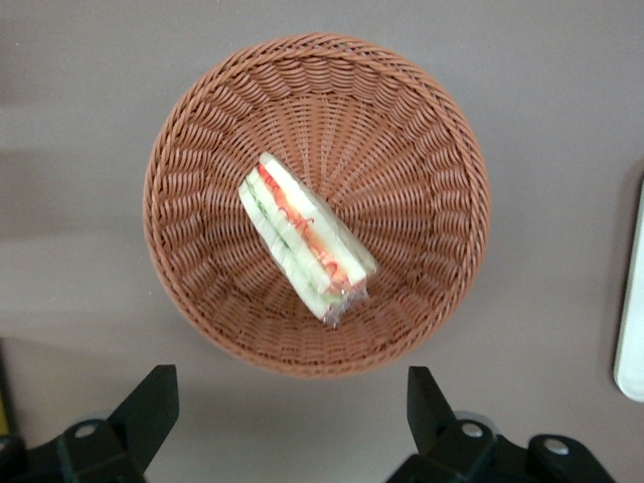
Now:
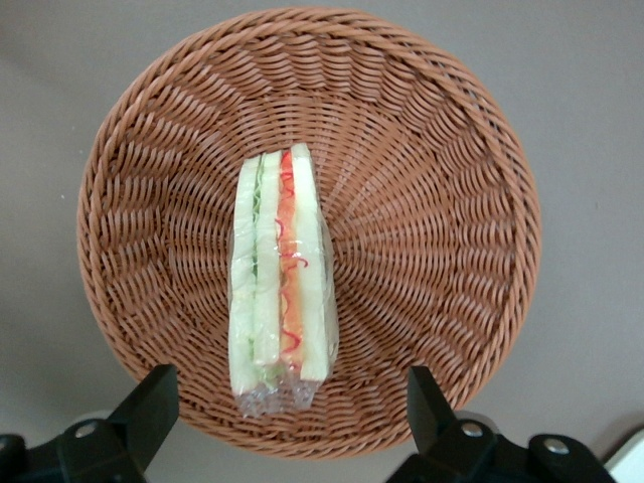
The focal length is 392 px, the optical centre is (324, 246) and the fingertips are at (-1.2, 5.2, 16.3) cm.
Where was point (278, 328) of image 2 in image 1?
[320, 266]
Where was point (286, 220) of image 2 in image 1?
[284, 204]
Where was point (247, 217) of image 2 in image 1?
[261, 220]
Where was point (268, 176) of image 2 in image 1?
[257, 187]
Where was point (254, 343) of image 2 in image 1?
[312, 284]
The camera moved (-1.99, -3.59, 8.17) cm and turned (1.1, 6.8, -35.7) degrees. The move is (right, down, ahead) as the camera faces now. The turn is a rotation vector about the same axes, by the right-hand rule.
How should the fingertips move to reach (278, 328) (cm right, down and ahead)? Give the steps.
In image 1: (320, 266)
Lens distortion: small
Corrected for the turn = (320, 266) rotated by (-1.1, -6.8, 35.7) degrees = (263, 253)
Parallax in y = 253 − 328 = -75 px
Pixels from centre = 253 − 246 = 7 px
Depth = (focal length × move down − pixels from centre × move ahead) ÷ parallax = (392 × (-3.59) − 7 × 8.17) ÷ (-75) = (-1407.28 − 57.19) ÷ (-75) = -1464.47 ÷ (-75) = 19.5 cm
Right of the camera = (x − centre x) × depth ÷ focal length = (278 − 324) × 19.5 ÷ 392 = -2.3 cm
Down from the camera = (y − centre y) × depth ÷ focal length = (328 − 246) × 19.5 ÷ 392 = 4.1 cm
From the fingertips = (right, down, depth) − fingertips = (-2.3, 4.1, 19.5) − (-1.2, 5.2, 16.3) = (-1.1, -1.1, 3.2) cm
Between the fingers? no
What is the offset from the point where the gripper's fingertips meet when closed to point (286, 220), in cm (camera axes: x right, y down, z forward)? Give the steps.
In image 1: (284, 204)
Lens distortion: small
Corrected for the turn = (284, 204) rotated by (-1.1, -6.8, 35.7) degrees = (270, 181)
Parallax in y = 181 − 220 = -39 px
Pixels from centre = 181 − 246 = -65 px
Depth = (focal length × move down − pixels from centre × move ahead) ÷ parallax = (392 × (-3.59) − (-65) × 8.17) ÷ (-39) = (-1407.28 − (-531.05)) ÷ (-39) = -876.23 ÷ (-39) = 22.5 cm
Right of the camera = (x − centre x) × depth ÷ focal length = (286 − 324) × 22.5 ÷ 392 = -2.2 cm
Down from the camera = (y − centre y) × depth ÷ focal length = (220 − 246) × 22.5 ÷ 392 = -1.5 cm
From the fingertips = (right, down, depth) − fingertips = (-2.2, -1.5, 22.5) − (-1.2, 5.2, 16.3) = (-1.0, -6.7, 6.2) cm
Between the fingers? no
